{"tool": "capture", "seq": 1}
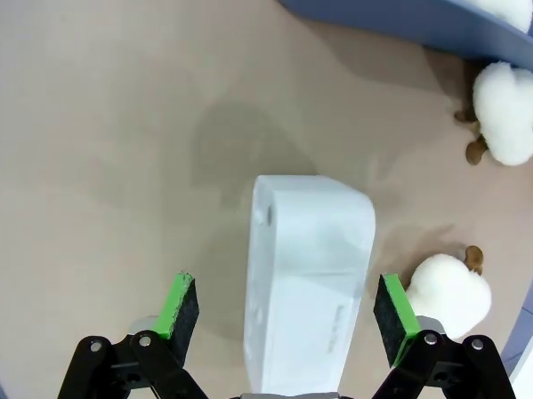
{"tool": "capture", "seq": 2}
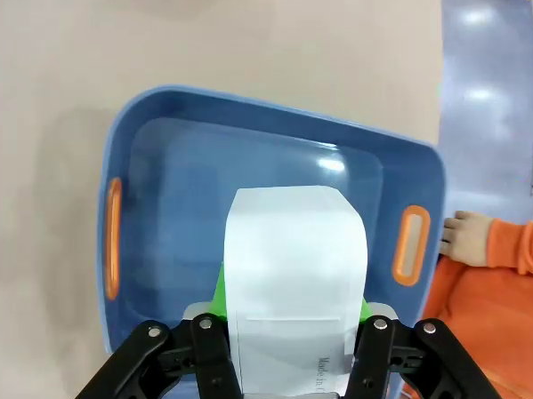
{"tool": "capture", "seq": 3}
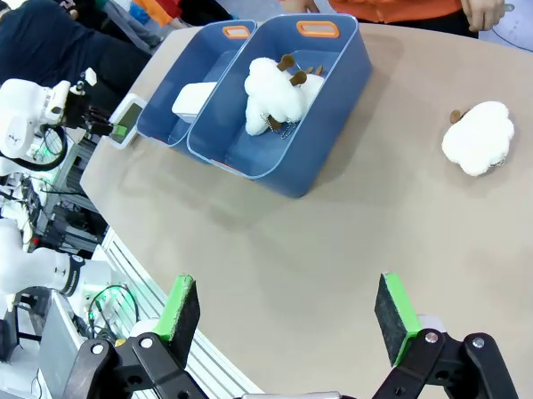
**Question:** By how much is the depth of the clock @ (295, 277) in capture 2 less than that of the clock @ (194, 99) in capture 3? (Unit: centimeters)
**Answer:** 49.0 cm

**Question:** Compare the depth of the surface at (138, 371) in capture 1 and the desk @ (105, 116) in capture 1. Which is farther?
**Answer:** The desk @ (105, 116) in capture 1

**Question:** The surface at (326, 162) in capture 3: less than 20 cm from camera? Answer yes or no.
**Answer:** No

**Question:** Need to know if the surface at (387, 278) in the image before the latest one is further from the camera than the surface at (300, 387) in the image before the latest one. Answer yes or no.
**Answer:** Yes

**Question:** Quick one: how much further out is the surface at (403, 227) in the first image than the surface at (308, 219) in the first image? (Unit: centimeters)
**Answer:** 9.0 cm

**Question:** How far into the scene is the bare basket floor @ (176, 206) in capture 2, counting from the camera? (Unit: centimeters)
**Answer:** 27.1 cm

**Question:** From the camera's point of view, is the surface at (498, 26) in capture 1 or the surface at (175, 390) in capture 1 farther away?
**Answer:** The surface at (498, 26) in capture 1

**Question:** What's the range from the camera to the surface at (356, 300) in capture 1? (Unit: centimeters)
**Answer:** 15.0 cm

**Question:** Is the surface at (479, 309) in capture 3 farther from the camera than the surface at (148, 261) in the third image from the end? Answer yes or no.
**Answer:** Yes

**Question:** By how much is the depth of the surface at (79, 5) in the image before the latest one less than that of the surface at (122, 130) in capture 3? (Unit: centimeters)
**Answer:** 54.0 cm

